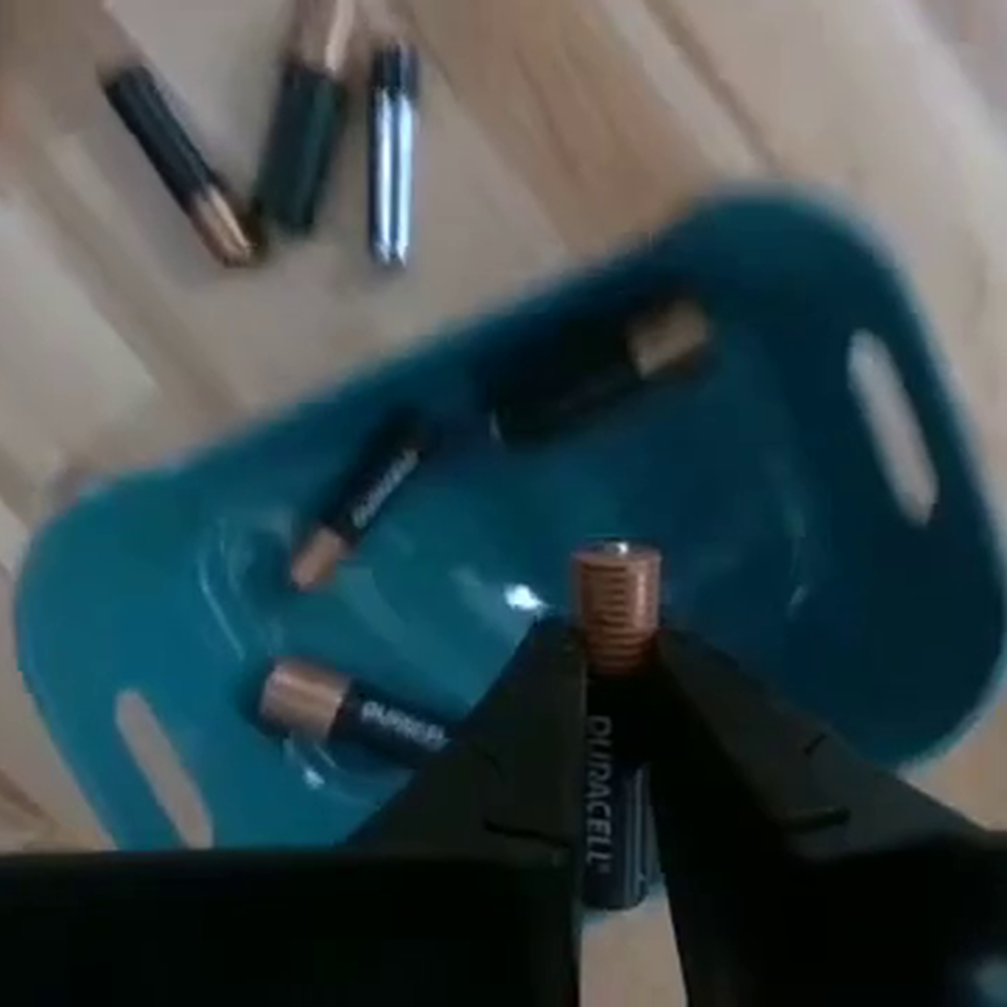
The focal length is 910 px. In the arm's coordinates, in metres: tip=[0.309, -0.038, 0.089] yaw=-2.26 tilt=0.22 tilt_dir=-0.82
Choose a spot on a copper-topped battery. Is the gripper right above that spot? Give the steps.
Copper-topped battery: at (611, 650)
Going straight down, the gripper lands at: (566, 530)
Gap right in the picture ≈ -0.002 m
Gap up in the picture ≈ 0.004 m
Picture right, in the arm's axes = (cos(yaw), sin(yaw)) = (cos(-2.26), sin(-2.26)) = (-0.636, -0.772)
Picture up, in the arm's axes = (-sin(yaw), cos(yaw)) = (0.772, -0.636)
Move = gap right × picture right + gap up × picture up = -0.002 × (-0.636, -0.772) + 0.004 × (0.772, -0.636) = (0.004, -0.001) m
Goal = tip + move = (0.309, -0.038) + (0.004, -0.001) = (0.313, -0.039) m
Distance to move = √(0.004² + (-0.001)²) = 0.004 m
Lined up (within 0.02 m)? 0.004 < 0.02, so yes
